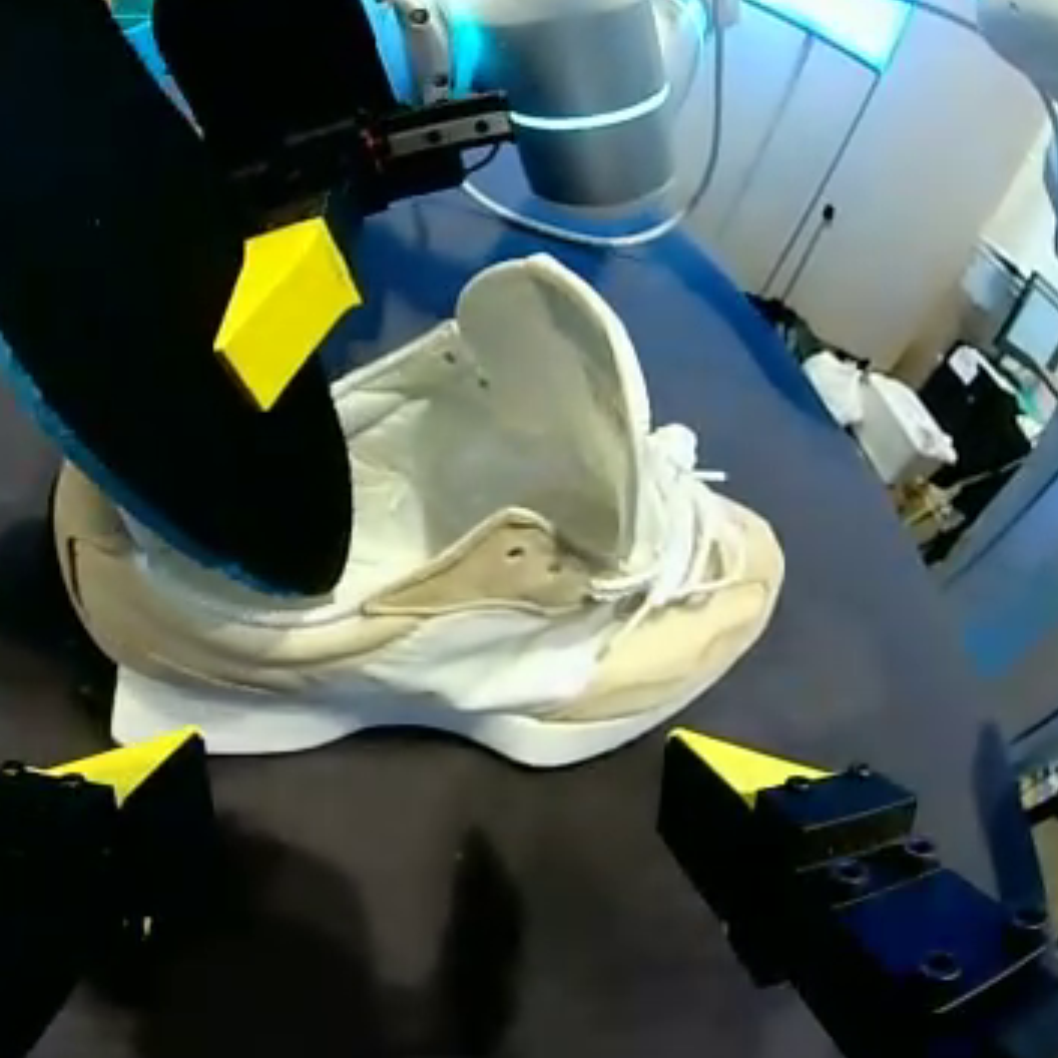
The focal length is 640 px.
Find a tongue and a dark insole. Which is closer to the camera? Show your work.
Tongue: pixel (557, 362), depth ≈ 15.5 cm
Dark insole: pixel (70, 211), depth ≈ 8.1 cm
Depths: 8.1 < 15.5
Closer: dark insole
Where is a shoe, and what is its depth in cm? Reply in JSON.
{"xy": [551, 581], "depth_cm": 15.9}
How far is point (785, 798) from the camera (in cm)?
6.8
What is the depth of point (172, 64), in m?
0.16
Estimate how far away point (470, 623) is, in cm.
16.0
